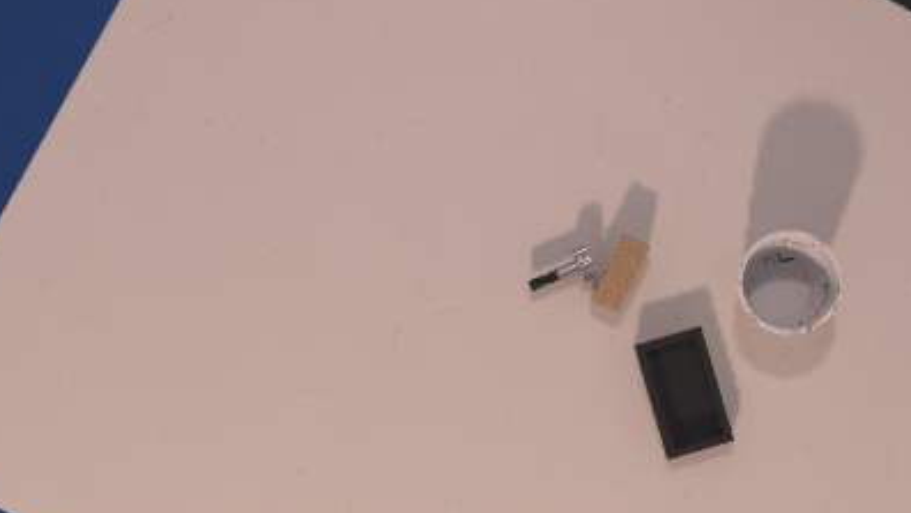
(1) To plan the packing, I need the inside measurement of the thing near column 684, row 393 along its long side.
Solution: 83 mm
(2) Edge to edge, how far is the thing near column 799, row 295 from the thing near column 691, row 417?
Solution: 38 mm
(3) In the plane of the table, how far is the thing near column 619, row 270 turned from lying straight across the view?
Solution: 63°
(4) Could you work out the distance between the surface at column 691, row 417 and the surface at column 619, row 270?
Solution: 136 mm
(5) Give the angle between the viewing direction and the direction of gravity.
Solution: 6°
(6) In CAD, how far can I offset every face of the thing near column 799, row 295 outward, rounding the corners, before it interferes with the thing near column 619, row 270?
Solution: 74 mm
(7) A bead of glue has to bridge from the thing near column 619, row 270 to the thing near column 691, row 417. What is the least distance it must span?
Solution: 31 mm
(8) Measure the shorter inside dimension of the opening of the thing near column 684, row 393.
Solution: 42 mm
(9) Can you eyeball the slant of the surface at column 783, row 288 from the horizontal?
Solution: 0°
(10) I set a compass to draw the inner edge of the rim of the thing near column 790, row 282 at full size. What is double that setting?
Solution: 75 mm
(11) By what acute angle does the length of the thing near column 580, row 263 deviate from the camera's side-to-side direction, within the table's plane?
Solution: 22°
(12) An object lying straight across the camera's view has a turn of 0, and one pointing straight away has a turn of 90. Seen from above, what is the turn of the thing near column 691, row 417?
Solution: 74°
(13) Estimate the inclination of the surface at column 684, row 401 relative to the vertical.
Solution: 90°
